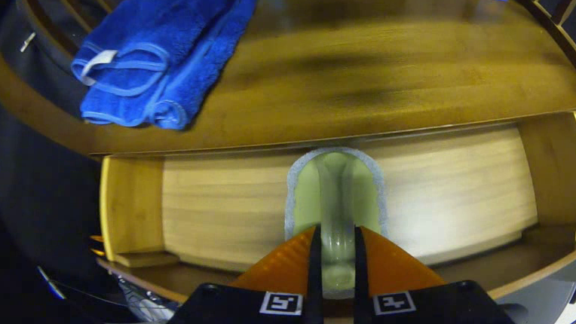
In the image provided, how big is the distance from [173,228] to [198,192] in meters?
0.07

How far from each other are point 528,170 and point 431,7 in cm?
24.6

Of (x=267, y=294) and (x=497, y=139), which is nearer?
(x=267, y=294)

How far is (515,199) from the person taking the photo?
19.0cm

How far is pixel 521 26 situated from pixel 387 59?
0.562ft

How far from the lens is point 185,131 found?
7.48 inches

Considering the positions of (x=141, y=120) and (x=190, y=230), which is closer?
(x=141, y=120)

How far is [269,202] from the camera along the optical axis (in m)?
0.27

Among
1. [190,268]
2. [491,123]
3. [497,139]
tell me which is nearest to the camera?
[491,123]

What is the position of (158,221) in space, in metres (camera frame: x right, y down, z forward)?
(-0.182, 0.099, 0.300)

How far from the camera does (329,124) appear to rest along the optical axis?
0.518 ft

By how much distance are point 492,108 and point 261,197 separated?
24.2cm

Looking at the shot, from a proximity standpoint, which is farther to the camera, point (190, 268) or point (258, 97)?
point (190, 268)

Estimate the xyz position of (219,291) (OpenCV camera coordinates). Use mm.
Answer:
(-27, 53, 74)

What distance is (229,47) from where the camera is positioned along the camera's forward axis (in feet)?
0.63

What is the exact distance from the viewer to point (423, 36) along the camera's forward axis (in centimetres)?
15.5

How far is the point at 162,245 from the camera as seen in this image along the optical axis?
0.974 ft

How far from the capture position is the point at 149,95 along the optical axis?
176mm

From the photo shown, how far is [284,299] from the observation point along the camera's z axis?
0.07 metres

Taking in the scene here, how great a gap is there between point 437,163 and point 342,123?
14.6cm

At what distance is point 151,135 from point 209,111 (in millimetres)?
66

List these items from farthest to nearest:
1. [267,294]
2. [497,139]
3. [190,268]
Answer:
[190,268] > [497,139] > [267,294]

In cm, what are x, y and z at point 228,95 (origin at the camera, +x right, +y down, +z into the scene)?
(-5.0, -5.9, 18.9)
